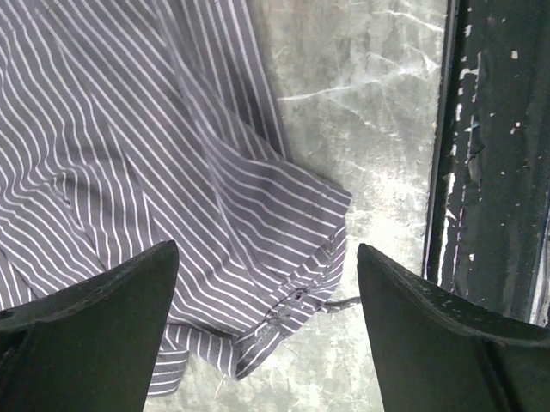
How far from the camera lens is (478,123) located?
8.27 inches

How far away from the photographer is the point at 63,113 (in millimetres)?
209

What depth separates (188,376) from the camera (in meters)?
0.246

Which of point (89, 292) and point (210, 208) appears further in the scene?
point (210, 208)

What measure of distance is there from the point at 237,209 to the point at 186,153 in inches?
1.71

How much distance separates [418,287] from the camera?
96mm

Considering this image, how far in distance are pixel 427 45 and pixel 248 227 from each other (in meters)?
0.144

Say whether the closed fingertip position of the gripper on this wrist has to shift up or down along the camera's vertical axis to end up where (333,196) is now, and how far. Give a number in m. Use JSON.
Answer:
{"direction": "up", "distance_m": 0.024}

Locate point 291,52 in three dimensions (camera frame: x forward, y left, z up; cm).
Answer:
(20.2, -0.9, 8.4)

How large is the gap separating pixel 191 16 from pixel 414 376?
7.75 inches

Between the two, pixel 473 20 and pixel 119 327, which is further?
pixel 473 20

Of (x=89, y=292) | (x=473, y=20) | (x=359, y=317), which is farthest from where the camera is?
(x=359, y=317)

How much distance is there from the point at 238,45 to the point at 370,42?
0.072 metres

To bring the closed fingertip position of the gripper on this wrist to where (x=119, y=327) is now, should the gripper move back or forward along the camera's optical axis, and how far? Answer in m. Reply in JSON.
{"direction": "back", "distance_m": 0.053}

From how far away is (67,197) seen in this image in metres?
0.220

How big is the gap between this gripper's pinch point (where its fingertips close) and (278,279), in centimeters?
8.6

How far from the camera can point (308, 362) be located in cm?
24.4

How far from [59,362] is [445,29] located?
22.5cm

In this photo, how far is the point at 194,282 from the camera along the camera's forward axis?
9.12 inches

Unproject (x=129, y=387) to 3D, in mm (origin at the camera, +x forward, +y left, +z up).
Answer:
(103, 41, -51)

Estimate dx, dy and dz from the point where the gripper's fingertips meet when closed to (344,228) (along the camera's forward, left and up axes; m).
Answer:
(0.075, -0.045, 0.005)

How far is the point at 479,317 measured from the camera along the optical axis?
7.7 centimetres

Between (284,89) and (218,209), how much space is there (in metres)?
0.078

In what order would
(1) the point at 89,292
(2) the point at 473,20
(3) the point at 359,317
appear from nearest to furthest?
(1) the point at 89,292
(2) the point at 473,20
(3) the point at 359,317

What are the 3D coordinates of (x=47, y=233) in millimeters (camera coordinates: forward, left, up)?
(225, 137, -16)

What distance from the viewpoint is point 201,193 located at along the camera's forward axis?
21.9 cm

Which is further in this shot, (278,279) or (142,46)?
(278,279)
